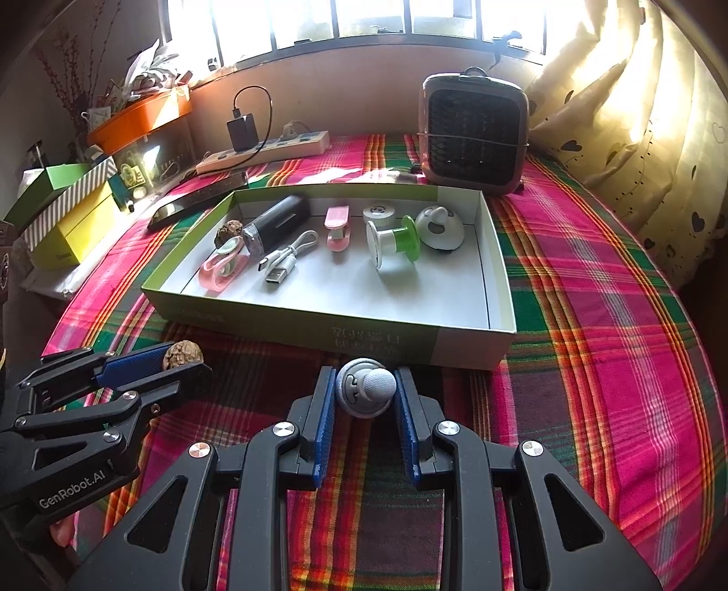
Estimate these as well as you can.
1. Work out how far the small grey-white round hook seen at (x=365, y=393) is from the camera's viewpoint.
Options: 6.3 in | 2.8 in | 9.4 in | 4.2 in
4.2 in
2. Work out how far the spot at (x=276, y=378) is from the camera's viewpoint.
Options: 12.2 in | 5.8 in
5.8 in
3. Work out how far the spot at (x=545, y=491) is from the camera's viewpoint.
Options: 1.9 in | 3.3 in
1.9 in
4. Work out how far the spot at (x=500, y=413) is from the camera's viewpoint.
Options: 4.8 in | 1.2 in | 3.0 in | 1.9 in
4.8 in
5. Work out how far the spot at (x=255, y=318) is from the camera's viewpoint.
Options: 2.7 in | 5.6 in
5.6 in
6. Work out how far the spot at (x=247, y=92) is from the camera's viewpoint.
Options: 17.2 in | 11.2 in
17.2 in
